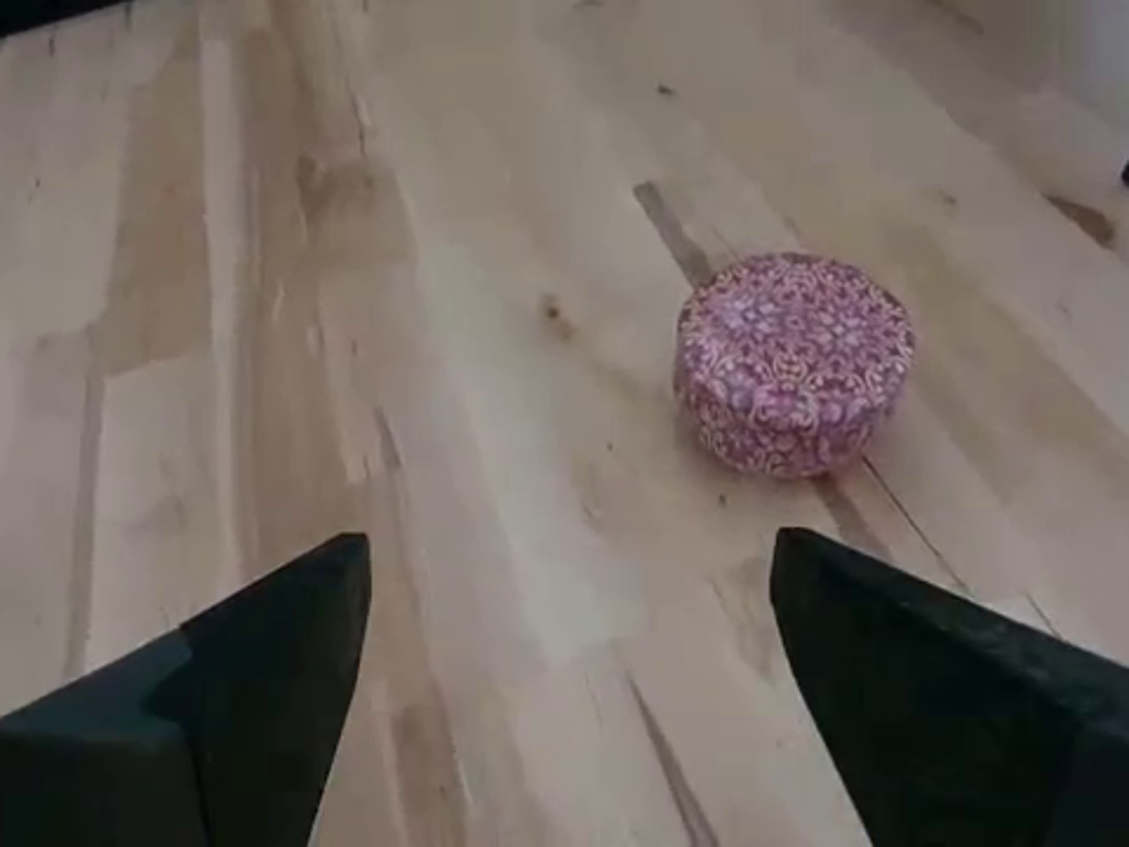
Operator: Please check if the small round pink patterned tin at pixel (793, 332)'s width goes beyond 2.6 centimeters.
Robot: yes
